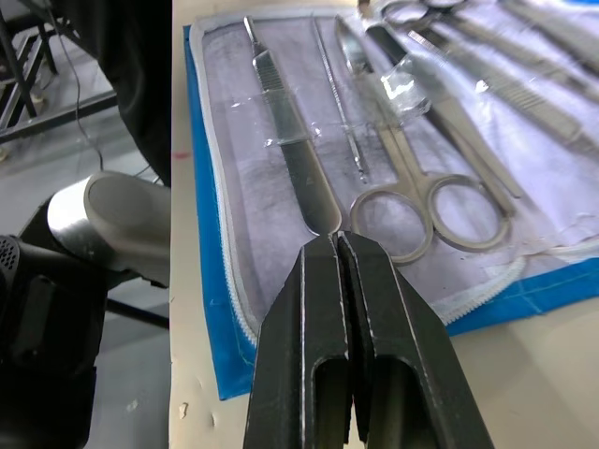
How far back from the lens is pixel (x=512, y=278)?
It's roughly 0.101 metres from the lens.
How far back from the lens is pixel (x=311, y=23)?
It's roughly 0.194 metres from the lens.
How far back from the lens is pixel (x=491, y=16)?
It's roughly 0.170 metres from the lens.
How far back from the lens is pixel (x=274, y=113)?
It's roughly 0.149 metres from the lens.
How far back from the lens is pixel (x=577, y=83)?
It's roughly 0.133 metres from the lens.
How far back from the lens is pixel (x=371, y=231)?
It's roughly 0.116 metres from the lens.
